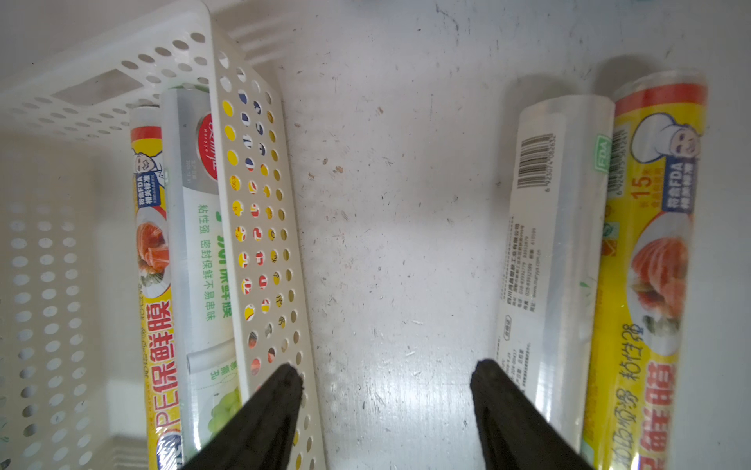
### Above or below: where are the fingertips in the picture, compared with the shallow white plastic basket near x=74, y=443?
Above.

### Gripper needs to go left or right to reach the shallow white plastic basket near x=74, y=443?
Left.

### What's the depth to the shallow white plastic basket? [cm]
24 cm.

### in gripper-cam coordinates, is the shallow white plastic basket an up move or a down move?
Down.

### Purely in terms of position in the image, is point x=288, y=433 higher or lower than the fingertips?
Lower.

